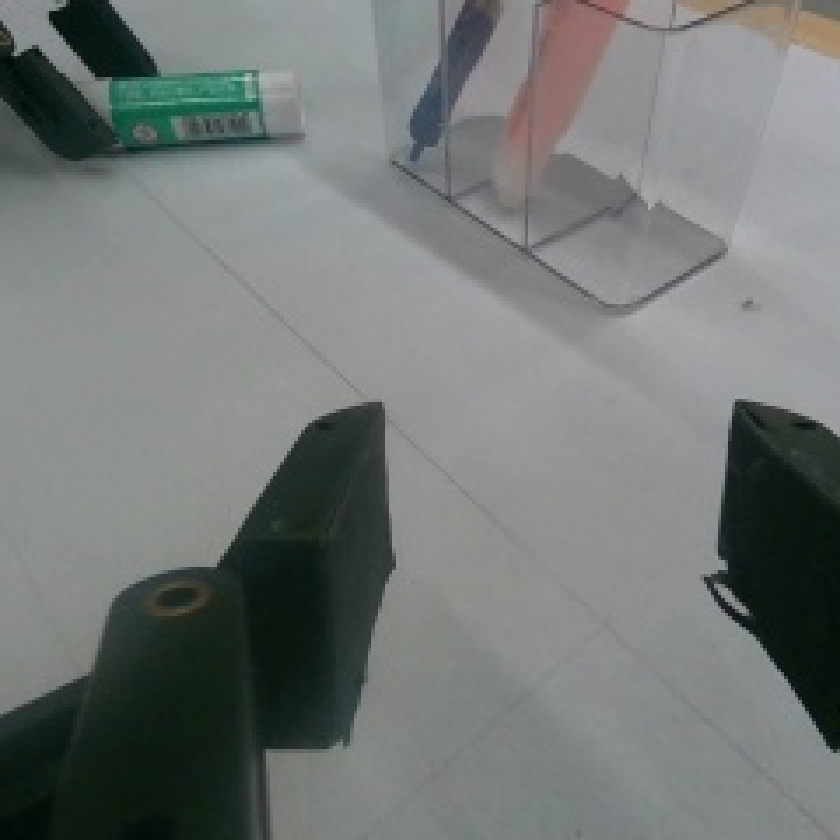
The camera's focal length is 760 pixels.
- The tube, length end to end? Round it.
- ~0.07 m
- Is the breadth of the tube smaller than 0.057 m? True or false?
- True
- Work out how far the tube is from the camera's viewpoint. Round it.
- ~0.29 m
